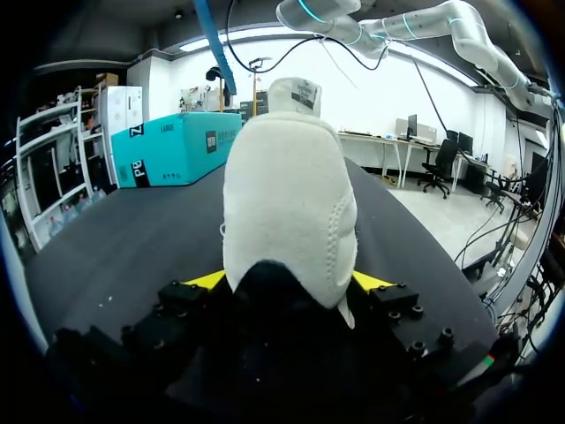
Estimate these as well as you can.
1. Okay, the point at column 394, row 190 versus the point at column 220, row 207: which one's closer to the camera?
1. the point at column 394, row 190 2. the point at column 220, row 207
2
2. How far is the point at column 324, row 292 from me, looking through this camera?
1. 7.2 cm 2. 3.5 cm 3. 1.7 cm
1
3. Please give distance of the point at column 232, row 218 from the point at column 220, row 207.
1. 10.9 cm 2. 20.9 cm 3. 77.7 cm 4. 40.3 cm
2
4. Given 14 cm, is the point at column 232, row 218 nearer the camera than that?
1. Yes 2. No
1
5. Depth check: which is nearer the camera, the point at column 235, row 148 or the point at column 139, row 151?
1. the point at column 235, row 148 2. the point at column 139, row 151
1
6. Tell me how far into the scene the point at column 387, row 197 sits, measured from the camera.
1. 47.8 cm 2. 30.7 cm
2
